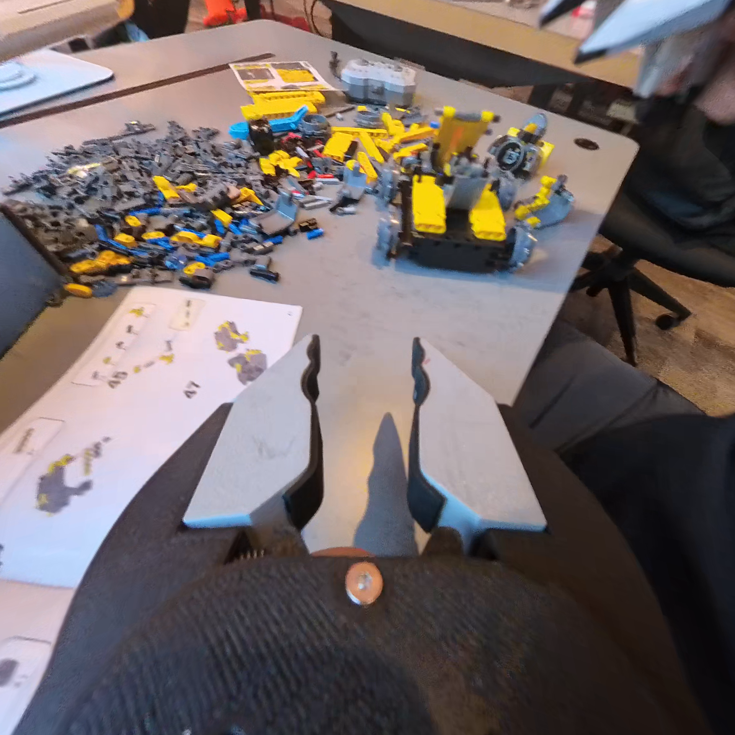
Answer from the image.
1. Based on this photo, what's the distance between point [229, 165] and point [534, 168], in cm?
roughly 34.1 cm
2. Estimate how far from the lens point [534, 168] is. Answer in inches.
roughly 14.2 in
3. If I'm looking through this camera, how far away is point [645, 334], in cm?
roughly 117.2 cm
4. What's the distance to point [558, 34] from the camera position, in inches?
roughly 17.1 in
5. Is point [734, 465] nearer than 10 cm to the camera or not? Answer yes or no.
no
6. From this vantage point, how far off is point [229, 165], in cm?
roughly 31.9 cm
